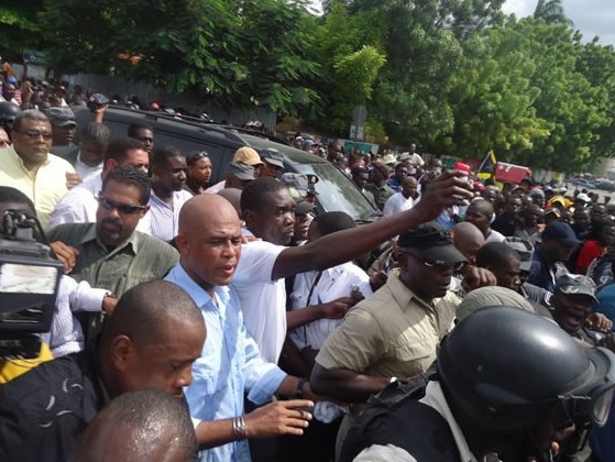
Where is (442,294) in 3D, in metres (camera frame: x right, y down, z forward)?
(0.62, 0.29, 2.60)

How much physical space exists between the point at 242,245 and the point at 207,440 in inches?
39.1

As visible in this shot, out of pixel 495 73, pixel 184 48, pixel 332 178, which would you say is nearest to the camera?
pixel 332 178

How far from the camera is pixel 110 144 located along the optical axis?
4.31m

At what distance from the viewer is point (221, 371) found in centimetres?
222

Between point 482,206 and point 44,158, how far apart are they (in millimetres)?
4001

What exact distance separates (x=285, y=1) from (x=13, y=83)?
7.77 m

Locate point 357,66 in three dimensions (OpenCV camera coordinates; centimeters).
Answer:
(164, -545, 1875)

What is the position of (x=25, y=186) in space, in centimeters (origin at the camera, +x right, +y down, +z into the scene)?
(-193, -31, 394)

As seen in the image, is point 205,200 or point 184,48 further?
point 184,48

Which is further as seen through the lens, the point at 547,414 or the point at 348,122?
the point at 348,122

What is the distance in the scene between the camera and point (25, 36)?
25421 millimetres

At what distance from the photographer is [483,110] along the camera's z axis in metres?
25.5

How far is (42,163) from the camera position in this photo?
415 centimetres

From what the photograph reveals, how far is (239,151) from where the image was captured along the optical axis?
5444 millimetres

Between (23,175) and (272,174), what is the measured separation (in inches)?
89.3

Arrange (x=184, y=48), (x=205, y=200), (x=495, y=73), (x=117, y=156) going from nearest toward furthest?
(x=205, y=200), (x=117, y=156), (x=184, y=48), (x=495, y=73)

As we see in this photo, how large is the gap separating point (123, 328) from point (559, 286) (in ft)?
8.96

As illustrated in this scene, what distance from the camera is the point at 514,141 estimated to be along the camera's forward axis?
28.0 meters

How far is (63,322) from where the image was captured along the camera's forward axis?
7.90ft

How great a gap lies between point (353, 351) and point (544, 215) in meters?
7.18

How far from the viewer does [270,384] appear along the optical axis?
2461 mm

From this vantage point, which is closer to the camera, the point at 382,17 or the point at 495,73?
the point at 382,17
